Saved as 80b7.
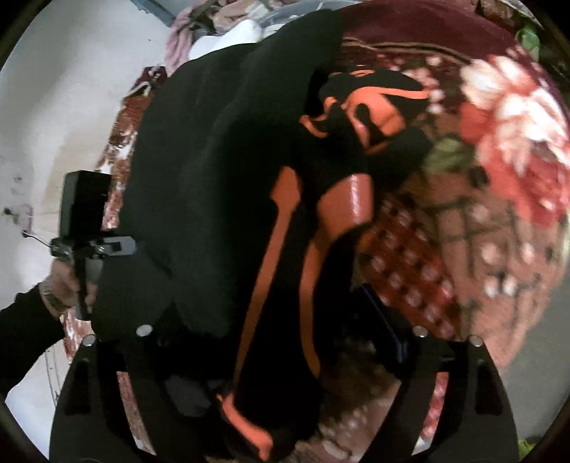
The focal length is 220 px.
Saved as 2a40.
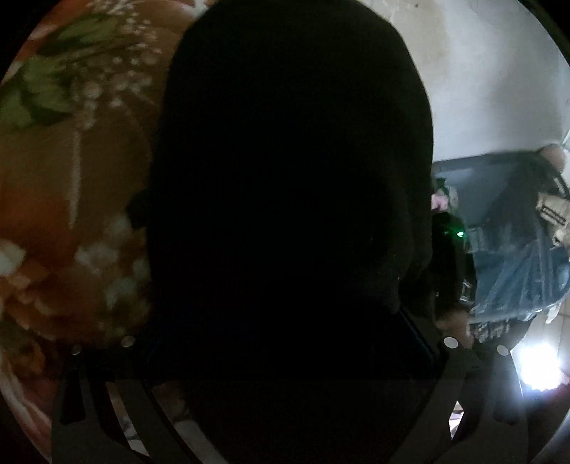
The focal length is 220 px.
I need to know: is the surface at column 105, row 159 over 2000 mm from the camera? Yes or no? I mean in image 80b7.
No.
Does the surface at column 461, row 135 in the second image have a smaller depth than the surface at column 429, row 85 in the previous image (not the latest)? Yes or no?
No.
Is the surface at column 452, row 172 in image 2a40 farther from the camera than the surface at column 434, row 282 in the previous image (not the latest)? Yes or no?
Yes.
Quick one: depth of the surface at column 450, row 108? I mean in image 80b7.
Roughly 85 mm.
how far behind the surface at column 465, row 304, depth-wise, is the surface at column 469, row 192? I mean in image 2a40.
Roughly 921 mm.
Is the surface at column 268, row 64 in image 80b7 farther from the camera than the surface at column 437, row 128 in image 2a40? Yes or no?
No.
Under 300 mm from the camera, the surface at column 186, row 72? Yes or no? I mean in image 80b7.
Yes.
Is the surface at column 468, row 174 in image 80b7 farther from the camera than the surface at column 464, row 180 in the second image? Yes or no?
No.
